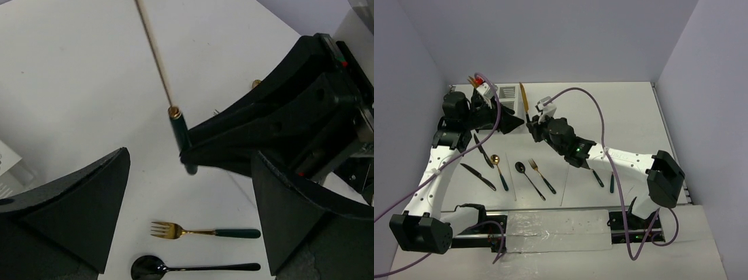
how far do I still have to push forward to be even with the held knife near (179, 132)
3.4 centimetres.
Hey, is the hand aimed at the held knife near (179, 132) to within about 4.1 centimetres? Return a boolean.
True
